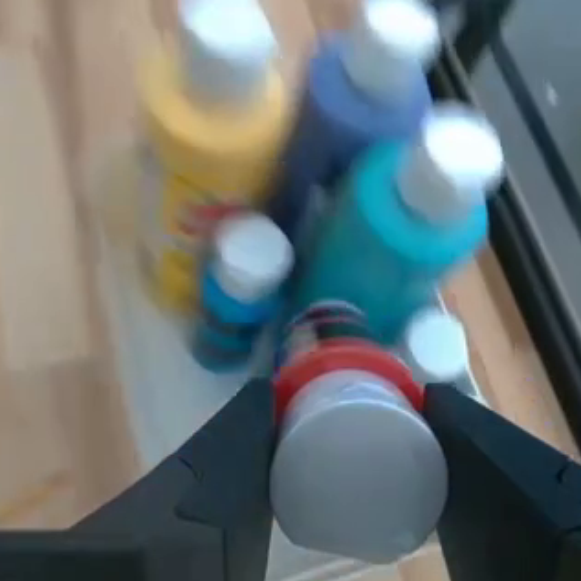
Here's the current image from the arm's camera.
Were this image turned on its side clockwise, would the white cap at pixel (453, 164) be shown above or below the yellow bottle at pixel (213, 88)?
Below

If a line-scan sensor read this frame column by column starting from the left edge, which would it capture first, the white cap at pixel (453, 164) or the yellow bottle at pixel (213, 88)?
The yellow bottle

Scanning this photo from top to bottom, which do you reach first, the yellow bottle at pixel (213, 88) or the blue bottle at pixel (402, 230)?
The yellow bottle

